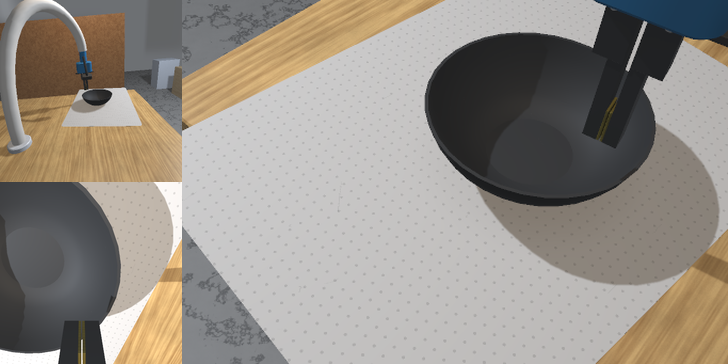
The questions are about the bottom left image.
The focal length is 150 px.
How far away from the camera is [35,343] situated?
0.576ft

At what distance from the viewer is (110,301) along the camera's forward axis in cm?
14.8

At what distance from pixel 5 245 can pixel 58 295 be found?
0.090 metres

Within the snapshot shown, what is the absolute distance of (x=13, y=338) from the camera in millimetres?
176

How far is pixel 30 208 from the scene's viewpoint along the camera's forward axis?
6.08 inches

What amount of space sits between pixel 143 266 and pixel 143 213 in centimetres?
6.4

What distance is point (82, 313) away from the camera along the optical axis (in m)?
0.179

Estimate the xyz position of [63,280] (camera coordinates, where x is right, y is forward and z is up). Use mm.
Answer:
(-37, 196, -10)

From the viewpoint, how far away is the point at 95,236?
147 millimetres

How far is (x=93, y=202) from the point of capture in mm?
112

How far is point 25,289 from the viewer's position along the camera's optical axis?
0.651 feet

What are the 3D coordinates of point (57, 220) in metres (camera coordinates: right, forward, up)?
(-0.036, 0.162, 0.057)

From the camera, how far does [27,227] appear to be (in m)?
0.168

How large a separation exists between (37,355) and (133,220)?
10.35 inches

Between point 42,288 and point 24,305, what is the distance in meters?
0.034

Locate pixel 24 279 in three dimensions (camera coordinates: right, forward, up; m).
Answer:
(-0.088, 0.193, -0.008)
